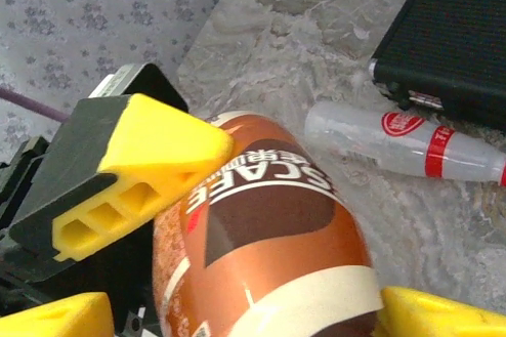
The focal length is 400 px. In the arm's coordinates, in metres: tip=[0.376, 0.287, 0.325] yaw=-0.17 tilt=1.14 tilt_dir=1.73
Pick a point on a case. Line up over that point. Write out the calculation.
Case: at (495, 15)
Where the gripper would land: (243, 310)
Offset right in the picture ≈ 0.110 m
Offset up in the picture ≈ 0.267 m
Picture right, in the arm's axes = (cos(yaw), sin(yaw)) = (cos(-0.17), sin(-0.17)) = (0.986, -0.169)
Picture up, in the arm's axes = (-sin(yaw), cos(yaw)) = (0.169, 0.986)
Move = offset right × picture right + offset up × picture up = 0.110 × (0.986, -0.169) + 0.267 × (0.169, 0.986) = (0.154, 0.245) m
Target = tip + move = (0.376, 0.287) + (0.154, 0.245) = (0.530, 0.532) m
Length of the move = √(0.154² + 0.245²) = 0.289 m
Lined up before the move (within 0.02 m)? 0.289 ≥ 0.02, so no
